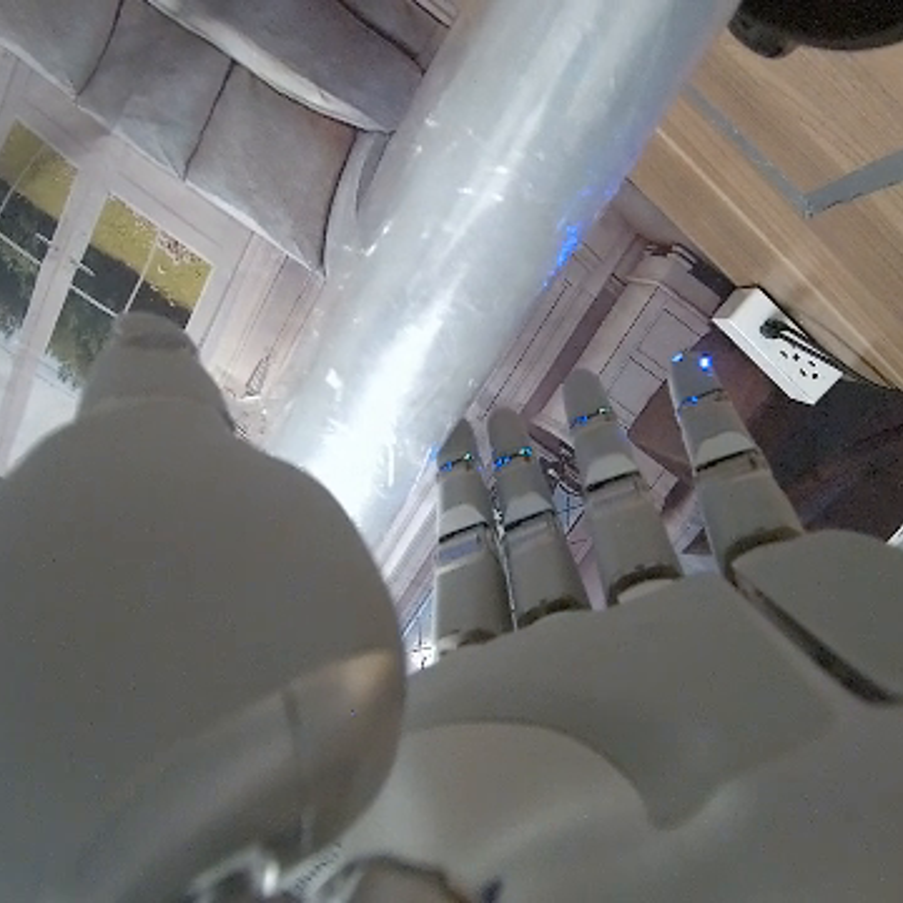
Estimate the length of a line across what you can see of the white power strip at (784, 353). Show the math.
True span ≈ 14.8 cm
Endpoints: (729, 298), (823, 392)
Apparent span = sqrt((823 - 729)^2 + (392 - 298)^2) = 133 px
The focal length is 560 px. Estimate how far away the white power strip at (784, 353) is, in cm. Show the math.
Distance from the camera = focal length * true span / apparent span = 560 * 14.8 / 133 = 62.3 cm
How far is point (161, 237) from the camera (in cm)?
72.4
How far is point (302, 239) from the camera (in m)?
0.720
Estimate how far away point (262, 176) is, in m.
0.700
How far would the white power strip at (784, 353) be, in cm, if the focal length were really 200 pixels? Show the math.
Distance from the camera = focal length * true span / apparent span = 200 * 14.8 / 133 = 22.3 cm
